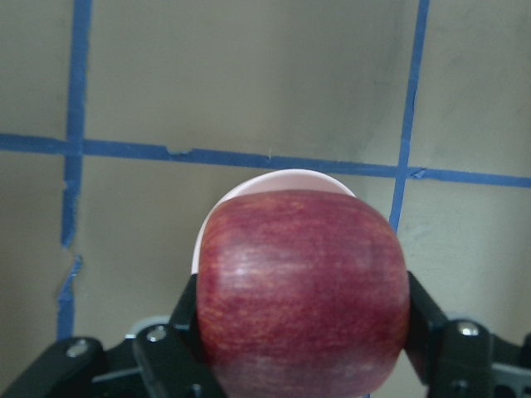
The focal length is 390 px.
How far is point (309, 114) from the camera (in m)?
0.285
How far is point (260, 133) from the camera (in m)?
0.275
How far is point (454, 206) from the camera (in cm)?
34.7
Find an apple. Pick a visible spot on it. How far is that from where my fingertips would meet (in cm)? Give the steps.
Where the fingertips would meet: at (300, 291), depth ≈ 15.9 cm
Apple: at (303, 289), depth ≈ 11.6 cm
Forward = object depth − fingertip depth = 11.6 − 15.9 = -4.3 cm
Right of the fingertips ≈ -0.2 cm
Down from the fingertips ≈ -1.1 cm
Distance = √(forward² + right² + down²) = √((-4.3)² + (-0.2)² + (-1.1)²) = 4.4 cm
